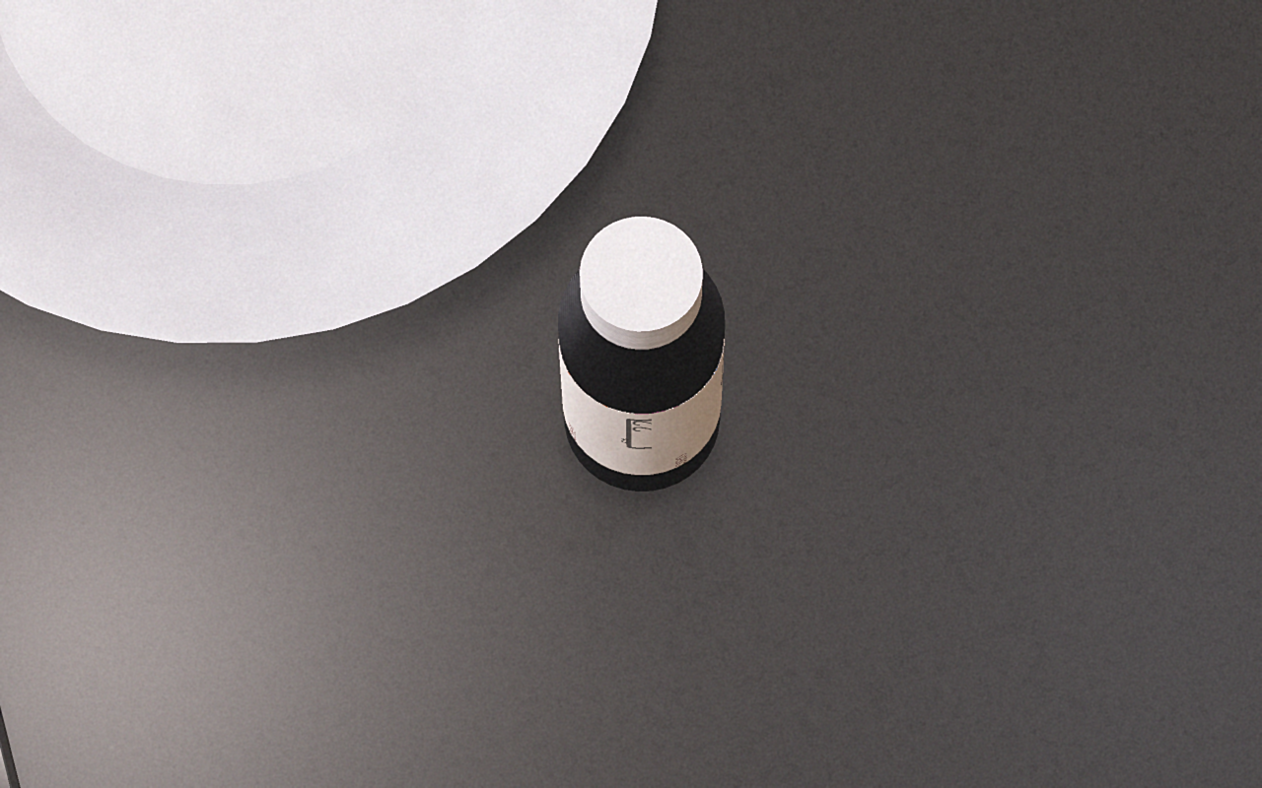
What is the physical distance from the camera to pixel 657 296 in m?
0.93

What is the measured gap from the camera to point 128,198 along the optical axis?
3.447 feet

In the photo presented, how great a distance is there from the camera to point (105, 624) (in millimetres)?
1019

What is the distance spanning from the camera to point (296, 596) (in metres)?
1.02

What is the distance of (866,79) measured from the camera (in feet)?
3.51

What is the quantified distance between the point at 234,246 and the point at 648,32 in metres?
0.13

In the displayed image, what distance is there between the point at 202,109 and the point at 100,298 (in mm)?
66

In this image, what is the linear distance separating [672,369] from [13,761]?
207 millimetres

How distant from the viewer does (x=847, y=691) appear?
101.2 centimetres

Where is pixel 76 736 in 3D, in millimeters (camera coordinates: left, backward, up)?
(146, -1009, -90)

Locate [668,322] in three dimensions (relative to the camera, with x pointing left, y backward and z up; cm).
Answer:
(-0.9, -92.9, 1.7)

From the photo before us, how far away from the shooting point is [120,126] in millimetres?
1061

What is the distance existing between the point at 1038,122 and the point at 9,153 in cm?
28.5

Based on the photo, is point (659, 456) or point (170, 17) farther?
point (170, 17)

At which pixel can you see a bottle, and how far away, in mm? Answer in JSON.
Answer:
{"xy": [641, 357], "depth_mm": 946}

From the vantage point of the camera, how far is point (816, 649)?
101.6 centimetres
